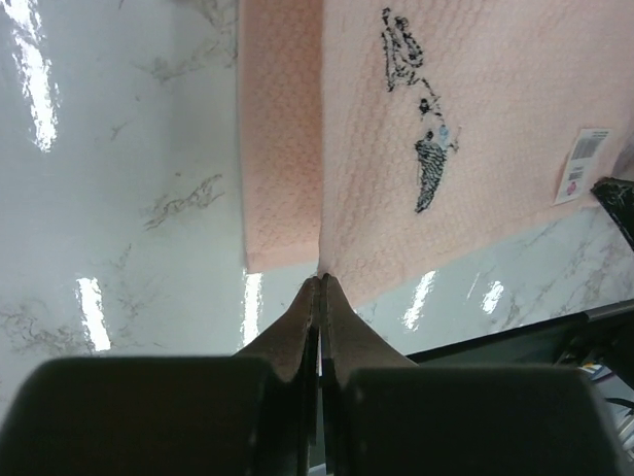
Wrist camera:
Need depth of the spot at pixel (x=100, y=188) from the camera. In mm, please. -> 161 millimeters
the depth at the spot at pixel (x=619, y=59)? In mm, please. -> 220 millimeters
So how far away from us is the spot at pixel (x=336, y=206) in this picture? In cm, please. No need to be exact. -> 20 centimeters
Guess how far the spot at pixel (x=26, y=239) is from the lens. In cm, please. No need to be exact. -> 16 centimeters
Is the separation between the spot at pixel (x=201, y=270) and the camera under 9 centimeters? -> no
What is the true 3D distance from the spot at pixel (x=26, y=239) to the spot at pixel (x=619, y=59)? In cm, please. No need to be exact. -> 31 centimeters
